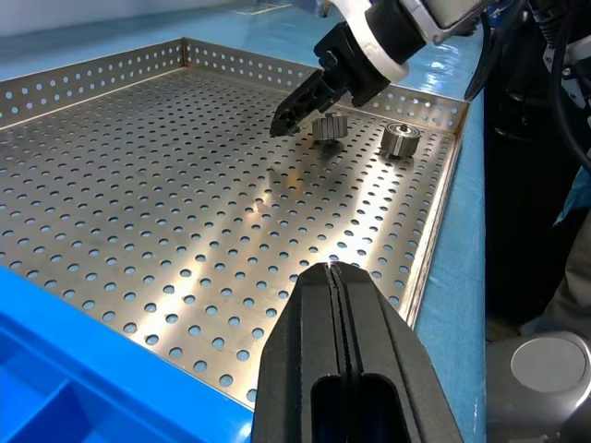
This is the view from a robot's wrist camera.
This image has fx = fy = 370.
Estimate the extra distance from the camera to the point at (x=219, y=133) compared with the point at (x=240, y=421). Use m.
Answer:
0.234 m
Need depth of the point at (x=58, y=72) from the camera. Use m.
Answer:
0.346 m
Report the depth value at the point at (x=125, y=256). Use m.
Answer:
0.208 m
I need to know which of the point at (x=90, y=69) and the point at (x=315, y=270) is farther from the camera.
Answer:
the point at (x=90, y=69)
So how far is the point at (x=219, y=133) from the point at (x=315, y=270), in m?
Answer:
0.277 m
From this vantage point, how far off is the point at (x=407, y=343), in m?
Answer:
0.069 m
